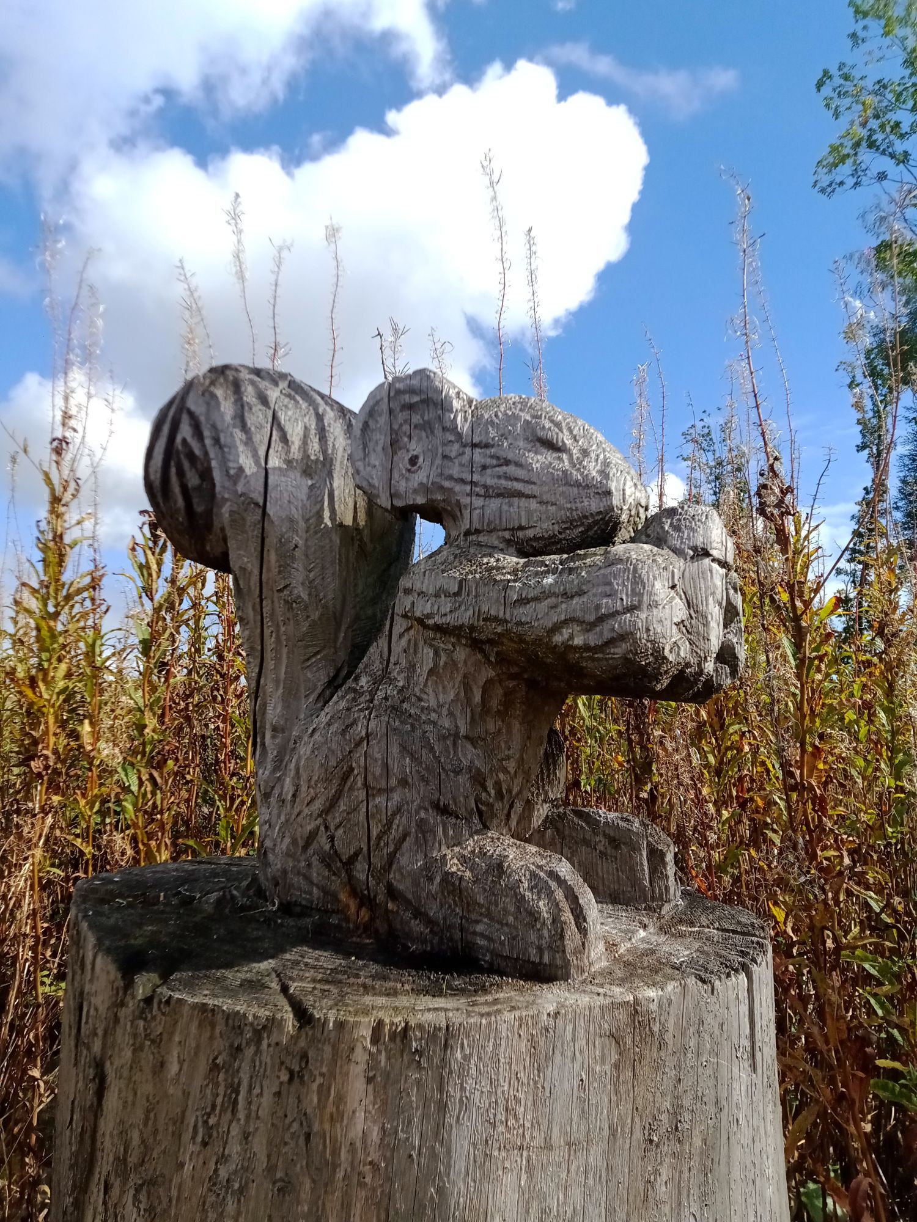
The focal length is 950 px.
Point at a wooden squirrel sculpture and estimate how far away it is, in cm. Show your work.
Location: (439, 649)
Edge pixels: (287, 375), (590, 966)
Size in the image = √((590 − 287)² + (966 − 375)²) = 664 px
Real size ≈ 43.0 cm
Depth = focal length × real size / size in the image = 950 × 43.0 / 664 = 61.5 cm
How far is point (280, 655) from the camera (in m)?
0.70
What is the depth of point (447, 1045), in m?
0.48
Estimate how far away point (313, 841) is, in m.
0.62
